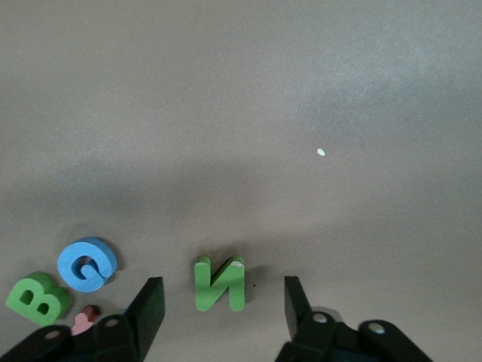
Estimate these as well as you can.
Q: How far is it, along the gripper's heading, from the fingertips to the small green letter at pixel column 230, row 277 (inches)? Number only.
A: 0.3
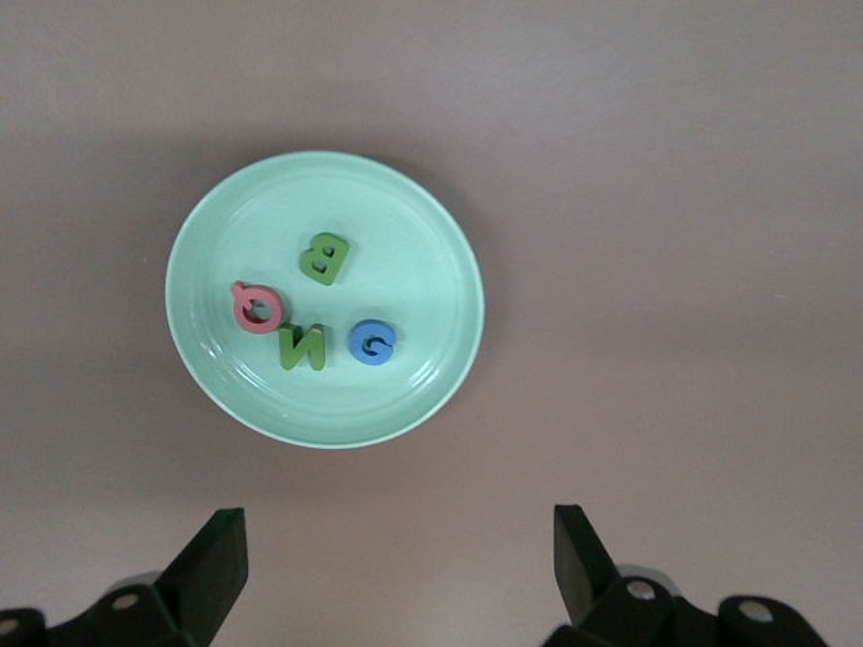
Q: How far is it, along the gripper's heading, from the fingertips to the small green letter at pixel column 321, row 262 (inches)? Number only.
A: 7.3
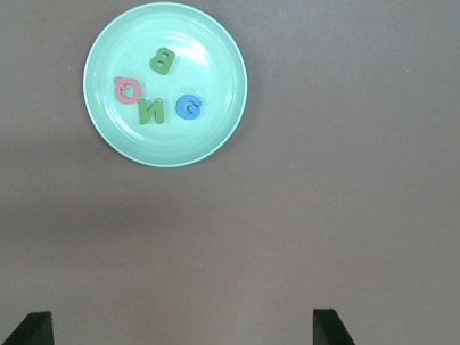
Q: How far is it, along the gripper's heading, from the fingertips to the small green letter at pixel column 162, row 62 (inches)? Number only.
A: 15.8
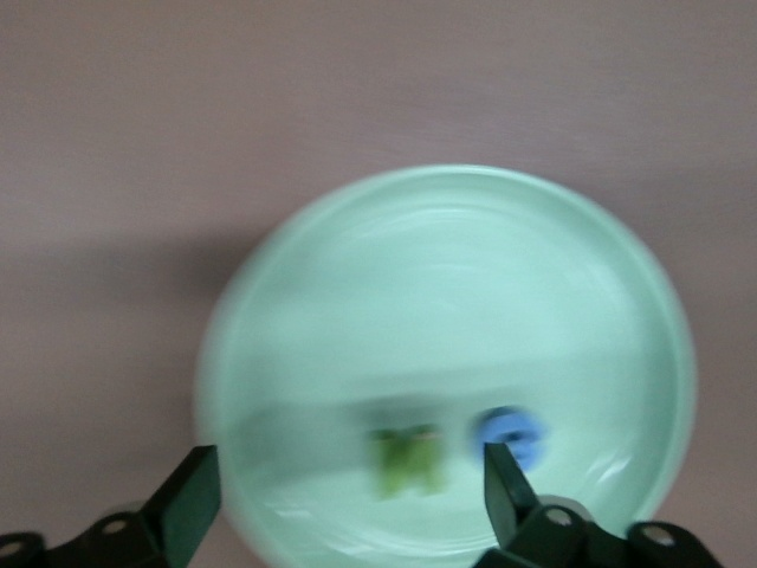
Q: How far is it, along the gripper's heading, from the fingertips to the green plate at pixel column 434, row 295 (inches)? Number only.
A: 1.7
